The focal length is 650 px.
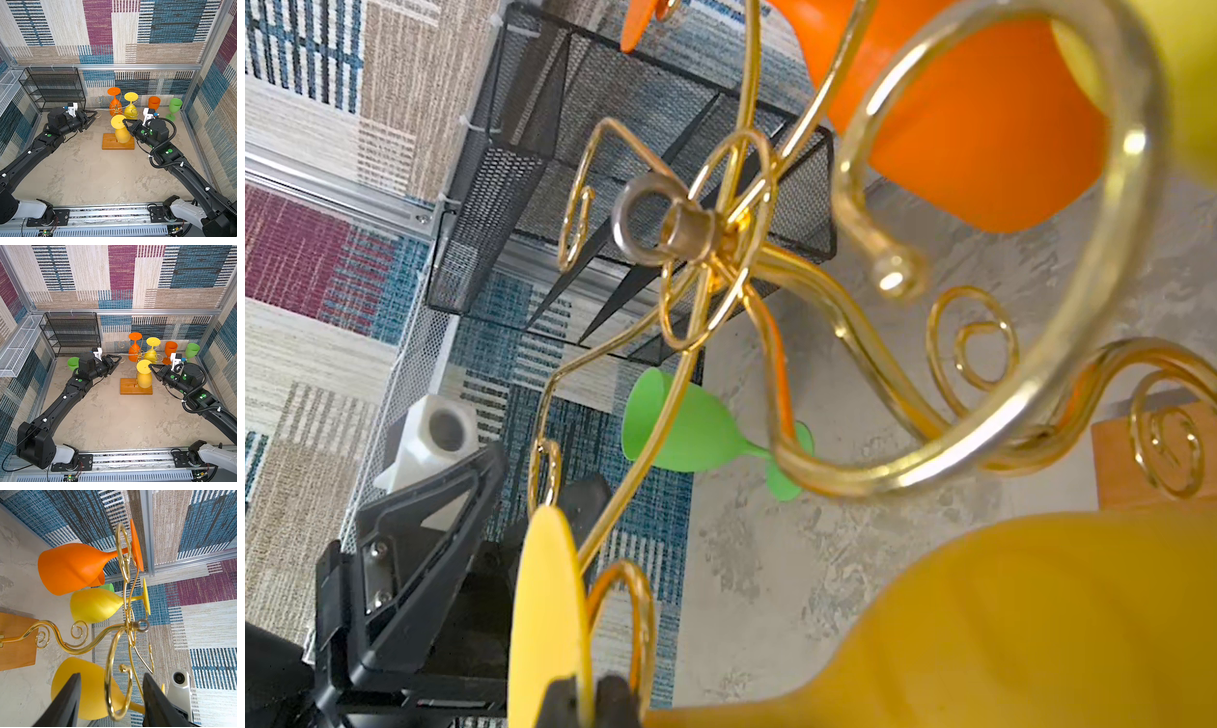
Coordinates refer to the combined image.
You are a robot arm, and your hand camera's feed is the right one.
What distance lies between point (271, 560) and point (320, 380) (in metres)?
0.20

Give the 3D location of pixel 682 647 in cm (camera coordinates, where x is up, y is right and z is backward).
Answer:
(-30.3, -6.2, -75.6)

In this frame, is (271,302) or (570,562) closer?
(570,562)

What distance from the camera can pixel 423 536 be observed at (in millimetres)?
239

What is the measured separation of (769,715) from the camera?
0.427 feet

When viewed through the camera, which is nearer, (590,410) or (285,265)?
(285,265)

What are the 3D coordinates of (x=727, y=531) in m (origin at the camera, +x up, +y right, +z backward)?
(-0.172, -0.010, -0.741)

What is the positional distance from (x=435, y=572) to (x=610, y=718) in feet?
0.51

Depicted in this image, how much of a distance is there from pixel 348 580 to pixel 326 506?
531 mm

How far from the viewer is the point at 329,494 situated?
2.172 feet

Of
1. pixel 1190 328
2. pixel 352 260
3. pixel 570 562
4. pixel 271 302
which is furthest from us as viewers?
pixel 352 260

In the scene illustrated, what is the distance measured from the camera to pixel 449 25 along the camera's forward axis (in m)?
0.54

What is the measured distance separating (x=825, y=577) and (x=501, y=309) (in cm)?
51.3

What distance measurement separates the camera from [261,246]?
68.4 centimetres

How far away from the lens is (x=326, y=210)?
73.6cm

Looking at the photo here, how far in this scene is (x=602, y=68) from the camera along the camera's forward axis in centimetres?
58.4

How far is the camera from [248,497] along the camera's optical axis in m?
0.61
